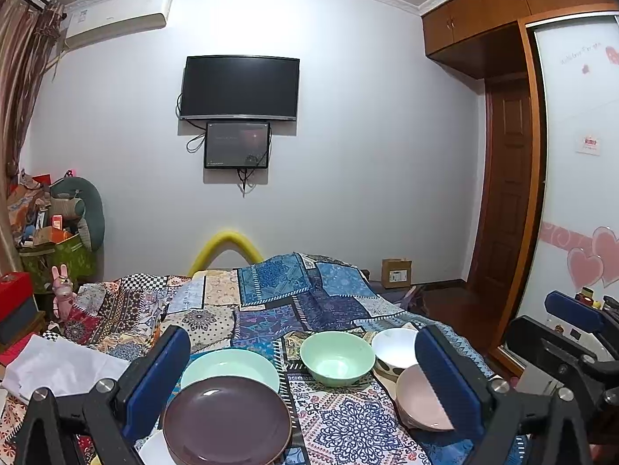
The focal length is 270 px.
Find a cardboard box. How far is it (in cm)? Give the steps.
Location: (395, 269)
Edge pixels: (396, 258), (396, 287)
Size in pixels = 287 − 258 = 29 px
Actual size ≈ 19.7 cm
Depth = focal length × actual size ÷ size in pixels = 270 × 19.7 ÷ 29 = 183.4 cm
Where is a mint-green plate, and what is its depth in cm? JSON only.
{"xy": [245, 363], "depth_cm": 51.0}
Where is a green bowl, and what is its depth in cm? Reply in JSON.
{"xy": [336, 359], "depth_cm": 53.7}
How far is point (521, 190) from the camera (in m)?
1.582
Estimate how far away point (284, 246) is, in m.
1.851
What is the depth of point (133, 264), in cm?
161.7
